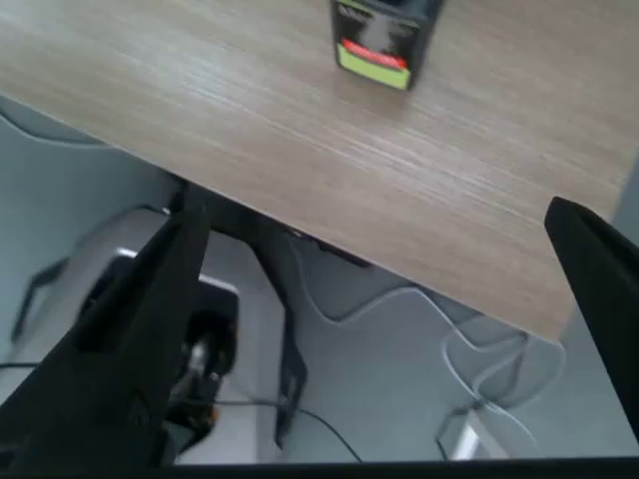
depth separation the dark bottle seen at (x=380, y=32) to point (x=216, y=131):
84 mm.
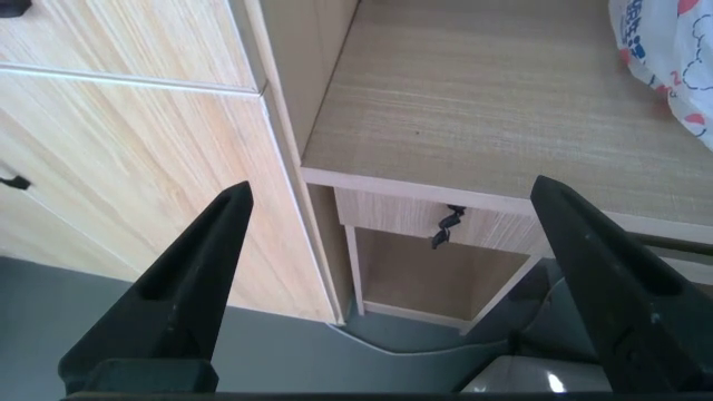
depth separation the bag seen at (x=668, y=56) to point (x=293, y=281):
298 mm.
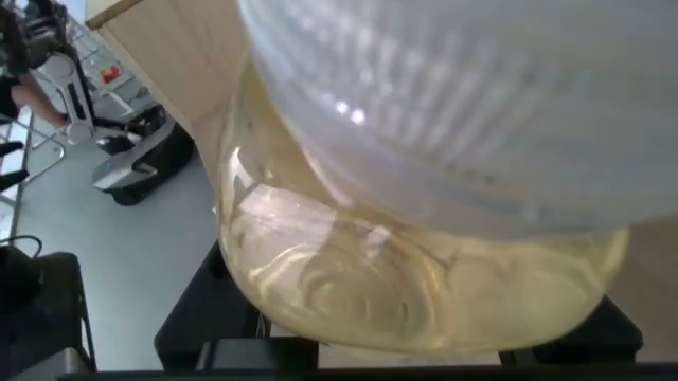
depth separation point (x=639, y=241) to point (x=52, y=307):
160 mm.
